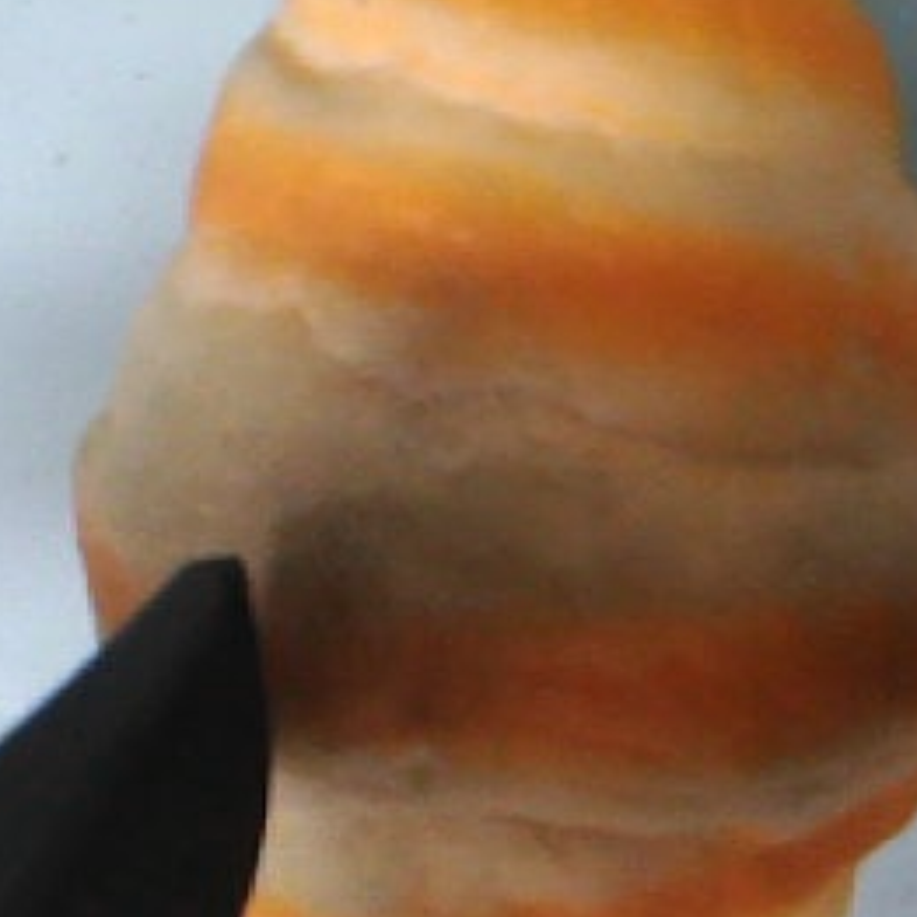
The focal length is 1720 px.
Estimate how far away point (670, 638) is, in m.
0.124
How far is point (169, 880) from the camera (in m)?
0.087
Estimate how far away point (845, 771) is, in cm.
12.9
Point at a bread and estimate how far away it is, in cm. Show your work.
Position in the image: (558, 348)
Opposite edges: (79, 491), (906, 186)
Size in pixels = sqrt((906 - 79)**2 + (491 - 186)**2) = 881 px
True size ~ 7.2 cm
Depth = focal length * true size / size in pixels = 1720 * 7.2 / 881 = 14.1 cm
